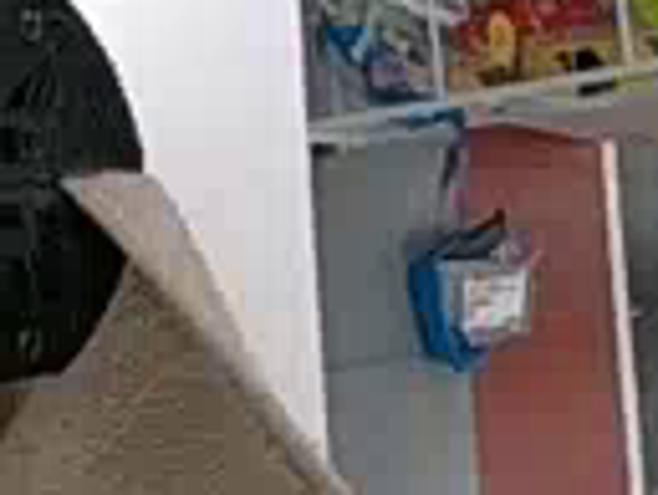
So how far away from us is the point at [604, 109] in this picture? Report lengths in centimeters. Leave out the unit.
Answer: 242.5
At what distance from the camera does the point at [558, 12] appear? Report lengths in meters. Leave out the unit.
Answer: 1.500
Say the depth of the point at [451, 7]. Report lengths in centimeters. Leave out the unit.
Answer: 157.4
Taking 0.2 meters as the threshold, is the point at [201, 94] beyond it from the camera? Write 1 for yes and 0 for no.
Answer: 1
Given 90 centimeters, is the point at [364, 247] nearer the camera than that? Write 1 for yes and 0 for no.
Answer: 0
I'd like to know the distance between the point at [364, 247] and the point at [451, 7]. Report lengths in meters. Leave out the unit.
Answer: 0.549
